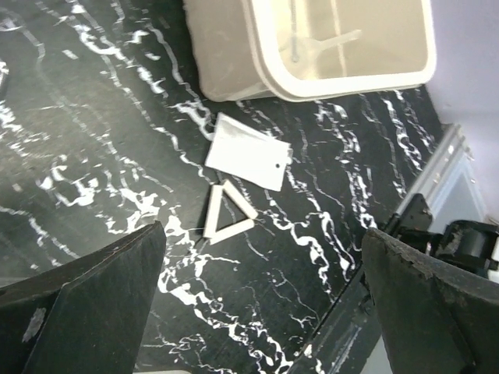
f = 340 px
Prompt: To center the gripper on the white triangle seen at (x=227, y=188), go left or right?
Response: left

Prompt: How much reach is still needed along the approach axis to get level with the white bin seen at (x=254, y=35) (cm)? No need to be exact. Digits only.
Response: 13

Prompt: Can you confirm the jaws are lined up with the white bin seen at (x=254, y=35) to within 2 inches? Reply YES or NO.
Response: YES.

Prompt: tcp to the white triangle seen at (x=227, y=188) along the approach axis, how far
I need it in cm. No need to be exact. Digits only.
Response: 15

